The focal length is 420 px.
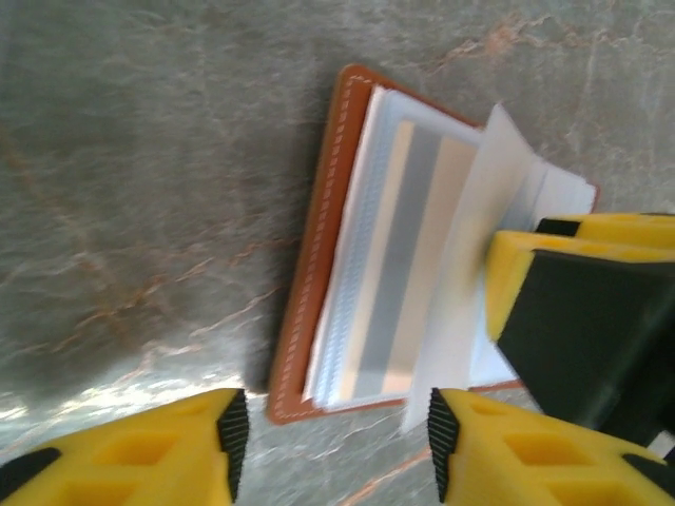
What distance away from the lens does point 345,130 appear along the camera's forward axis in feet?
0.379

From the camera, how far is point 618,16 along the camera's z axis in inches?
7.11

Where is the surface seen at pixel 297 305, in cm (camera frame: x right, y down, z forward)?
(-1.0, 1.5, 12.2)

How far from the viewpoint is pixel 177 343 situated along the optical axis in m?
0.111

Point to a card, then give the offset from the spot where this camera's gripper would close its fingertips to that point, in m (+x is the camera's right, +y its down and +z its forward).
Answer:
(422, 232), offset (0.029, -0.042, 0.044)

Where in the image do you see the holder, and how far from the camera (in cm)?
(304, 306), 12.3 cm

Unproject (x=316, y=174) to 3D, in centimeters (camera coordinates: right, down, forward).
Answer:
(-0.4, -2.3, 11.9)

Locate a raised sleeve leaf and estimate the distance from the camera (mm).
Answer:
(494, 190), 154 mm

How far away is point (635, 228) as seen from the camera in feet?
0.470

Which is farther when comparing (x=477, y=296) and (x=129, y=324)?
(x=477, y=296)

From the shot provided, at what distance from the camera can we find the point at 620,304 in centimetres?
10.0

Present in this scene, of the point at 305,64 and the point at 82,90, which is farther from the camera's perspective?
the point at 305,64

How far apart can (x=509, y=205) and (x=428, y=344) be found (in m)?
0.064

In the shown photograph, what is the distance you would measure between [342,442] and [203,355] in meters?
0.068

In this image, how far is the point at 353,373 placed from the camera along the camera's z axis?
137 mm

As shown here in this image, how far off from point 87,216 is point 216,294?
0.121ft

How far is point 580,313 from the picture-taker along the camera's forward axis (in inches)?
4.31

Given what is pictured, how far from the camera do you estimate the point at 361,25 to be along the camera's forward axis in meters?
0.117

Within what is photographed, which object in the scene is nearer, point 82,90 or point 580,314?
point 82,90

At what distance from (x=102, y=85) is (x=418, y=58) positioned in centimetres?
9.1
